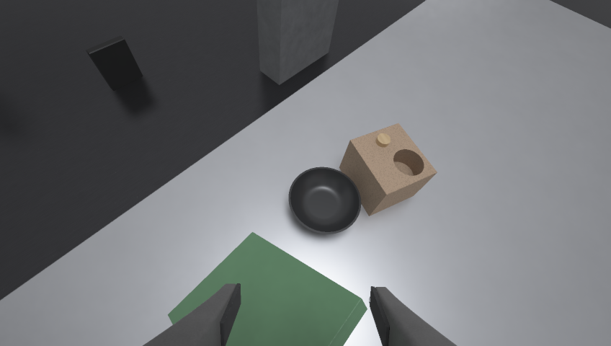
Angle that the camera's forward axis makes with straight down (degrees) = 31
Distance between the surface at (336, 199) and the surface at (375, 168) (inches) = 3
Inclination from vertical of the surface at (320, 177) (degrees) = 42
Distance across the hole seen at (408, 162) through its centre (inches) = 2
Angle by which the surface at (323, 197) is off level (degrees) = 0
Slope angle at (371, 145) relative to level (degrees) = 0
